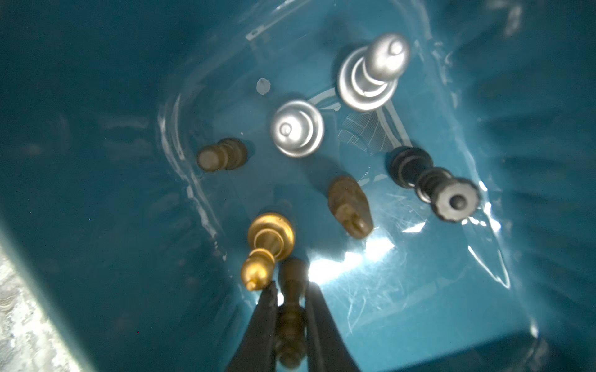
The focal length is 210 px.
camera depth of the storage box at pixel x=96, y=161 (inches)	3.1
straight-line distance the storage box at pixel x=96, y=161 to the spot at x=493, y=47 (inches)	5.8
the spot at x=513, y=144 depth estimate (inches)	3.1
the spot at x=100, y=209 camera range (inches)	3.0
